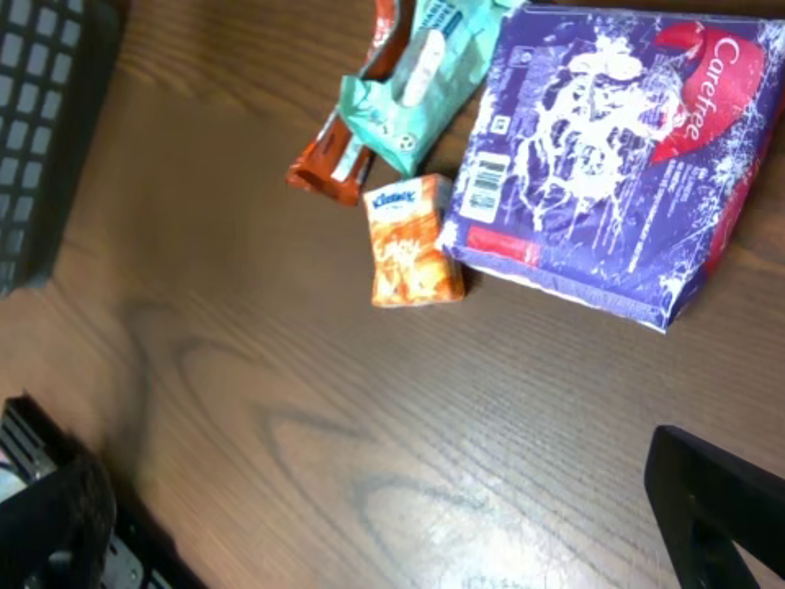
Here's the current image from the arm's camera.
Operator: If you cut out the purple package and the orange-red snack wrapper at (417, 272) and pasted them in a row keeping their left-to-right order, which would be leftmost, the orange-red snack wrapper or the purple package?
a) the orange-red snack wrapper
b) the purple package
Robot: a
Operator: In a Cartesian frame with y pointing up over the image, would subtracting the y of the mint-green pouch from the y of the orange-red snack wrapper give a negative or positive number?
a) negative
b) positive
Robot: a
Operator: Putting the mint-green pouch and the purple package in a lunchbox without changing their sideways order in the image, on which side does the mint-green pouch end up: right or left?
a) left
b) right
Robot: a
